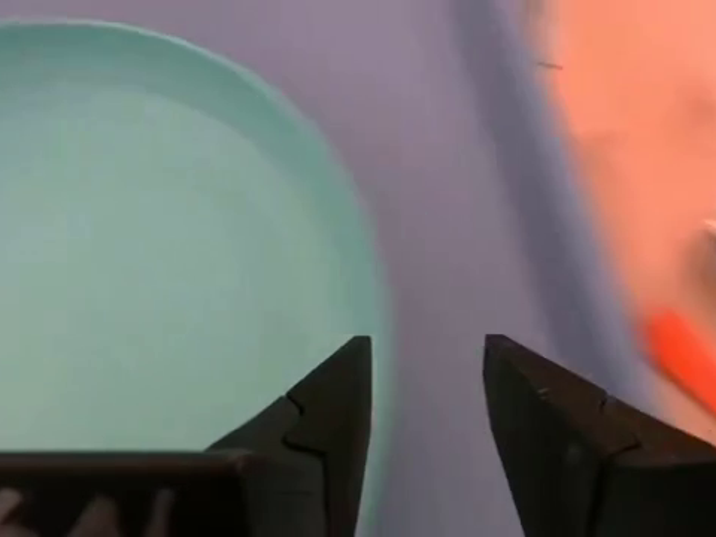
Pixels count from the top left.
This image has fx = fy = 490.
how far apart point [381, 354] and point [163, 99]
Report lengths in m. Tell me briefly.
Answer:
The vector from point [381, 354] to point [163, 99] has a length of 0.142 m.
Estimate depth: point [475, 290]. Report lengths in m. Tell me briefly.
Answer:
Looking through the camera, point [475, 290] is about 0.176 m away.
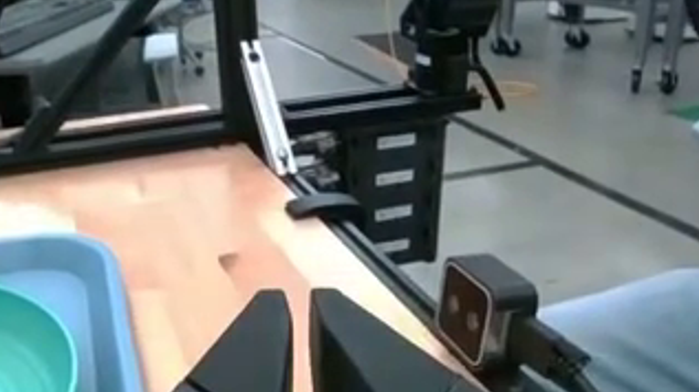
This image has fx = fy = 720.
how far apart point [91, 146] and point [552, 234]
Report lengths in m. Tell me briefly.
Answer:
The vector from point [91, 146] to point [552, 234] has a length of 1.926 m.
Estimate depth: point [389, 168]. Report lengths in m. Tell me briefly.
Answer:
Looking through the camera, point [389, 168] is about 0.842 m away.
